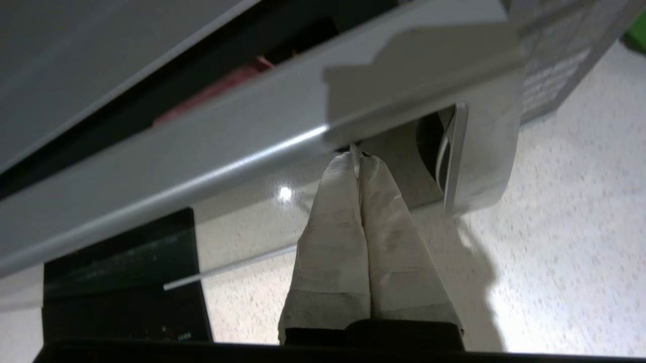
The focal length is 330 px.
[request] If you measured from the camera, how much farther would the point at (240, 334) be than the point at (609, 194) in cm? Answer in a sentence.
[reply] The distance from the camera to the point at (240, 334) minus the distance to the point at (609, 194) comes out to 11.1 centimetres.
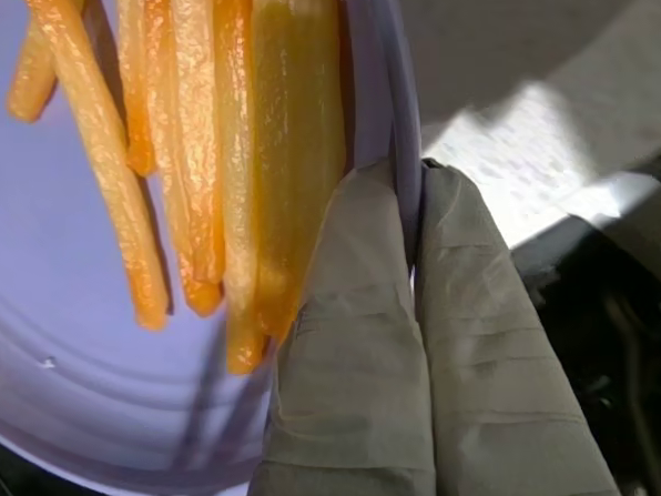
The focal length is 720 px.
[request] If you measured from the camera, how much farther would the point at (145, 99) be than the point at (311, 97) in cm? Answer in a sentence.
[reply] The distance from the camera to the point at (145, 99) minus the distance to the point at (311, 97) comes out to 2.1 centimetres.
